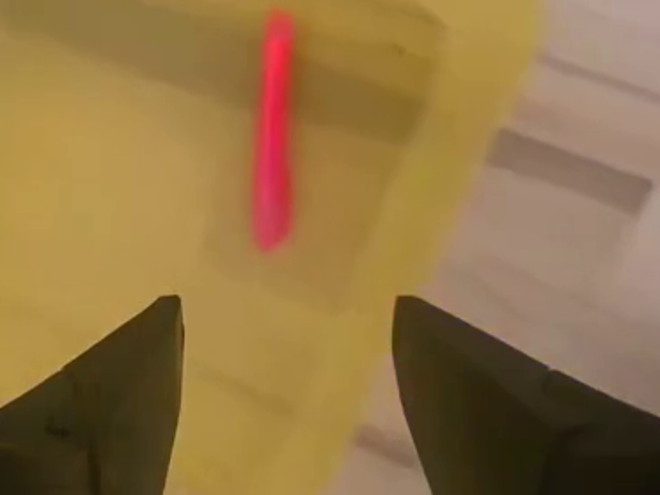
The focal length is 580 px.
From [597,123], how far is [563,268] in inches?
2.18

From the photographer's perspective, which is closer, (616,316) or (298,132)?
(298,132)

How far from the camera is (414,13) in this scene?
209 millimetres

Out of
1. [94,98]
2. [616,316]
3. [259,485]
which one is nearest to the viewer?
[94,98]

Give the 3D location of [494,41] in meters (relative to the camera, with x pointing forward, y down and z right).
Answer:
(0.212, -0.073, 0.057)

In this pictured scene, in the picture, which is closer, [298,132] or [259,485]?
[298,132]

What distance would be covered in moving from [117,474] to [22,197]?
0.20 meters

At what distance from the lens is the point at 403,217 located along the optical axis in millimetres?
231

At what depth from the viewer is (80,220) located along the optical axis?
0.23 m

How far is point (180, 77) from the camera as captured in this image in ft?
0.70

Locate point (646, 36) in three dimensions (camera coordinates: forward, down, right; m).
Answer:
(0.212, -0.073, 0.107)

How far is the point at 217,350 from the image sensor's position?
249 mm

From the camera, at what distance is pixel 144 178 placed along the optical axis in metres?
0.23

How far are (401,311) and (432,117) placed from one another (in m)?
0.13

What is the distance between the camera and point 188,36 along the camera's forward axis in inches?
8.30

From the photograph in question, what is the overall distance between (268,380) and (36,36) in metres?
0.17

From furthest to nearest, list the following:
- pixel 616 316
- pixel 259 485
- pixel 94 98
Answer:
pixel 259 485
pixel 616 316
pixel 94 98

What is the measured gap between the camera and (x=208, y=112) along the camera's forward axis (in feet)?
0.72

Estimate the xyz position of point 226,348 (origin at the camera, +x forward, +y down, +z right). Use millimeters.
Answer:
(249, 44, -46)

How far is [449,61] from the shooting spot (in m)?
0.21

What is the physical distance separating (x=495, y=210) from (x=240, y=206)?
0.322 feet

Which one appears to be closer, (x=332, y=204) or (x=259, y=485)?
(x=332, y=204)

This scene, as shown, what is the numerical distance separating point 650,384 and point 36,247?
0.26 m
